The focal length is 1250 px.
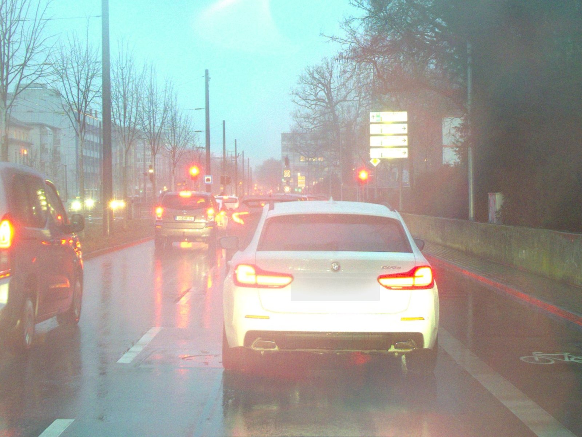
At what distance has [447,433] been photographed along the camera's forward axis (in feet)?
31.9

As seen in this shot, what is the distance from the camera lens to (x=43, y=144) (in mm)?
10519

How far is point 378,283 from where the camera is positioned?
9798 mm

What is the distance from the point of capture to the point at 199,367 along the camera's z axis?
9.75 metres

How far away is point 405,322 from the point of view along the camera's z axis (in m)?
9.79

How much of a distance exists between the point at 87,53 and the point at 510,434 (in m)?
29.1

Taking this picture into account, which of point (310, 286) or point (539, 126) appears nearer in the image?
point (310, 286)

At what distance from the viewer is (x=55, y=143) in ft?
34.9

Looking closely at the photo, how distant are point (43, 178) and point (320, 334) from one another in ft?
8.95

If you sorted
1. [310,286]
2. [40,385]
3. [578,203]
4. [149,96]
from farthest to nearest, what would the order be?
[149,96], [578,203], [40,385], [310,286]

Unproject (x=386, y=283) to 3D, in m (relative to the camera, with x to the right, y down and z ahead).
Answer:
(0.76, 0.51, 9.83)

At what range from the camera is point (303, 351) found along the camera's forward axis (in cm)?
976

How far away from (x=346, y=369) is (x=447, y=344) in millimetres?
819

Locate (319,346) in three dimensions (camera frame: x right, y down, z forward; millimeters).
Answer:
(228, 998, 9763)

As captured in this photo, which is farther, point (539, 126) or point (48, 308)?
point (539, 126)

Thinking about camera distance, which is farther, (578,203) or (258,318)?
(578,203)

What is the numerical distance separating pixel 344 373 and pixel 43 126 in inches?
128

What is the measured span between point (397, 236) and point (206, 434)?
214 cm

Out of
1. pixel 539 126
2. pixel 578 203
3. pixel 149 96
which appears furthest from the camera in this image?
pixel 149 96

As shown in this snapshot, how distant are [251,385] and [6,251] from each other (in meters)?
2.44

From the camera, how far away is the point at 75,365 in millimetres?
10441

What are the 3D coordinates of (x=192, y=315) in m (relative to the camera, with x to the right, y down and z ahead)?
(-0.78, 0.76, 9.82)

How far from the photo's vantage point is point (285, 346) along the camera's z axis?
9.75 meters
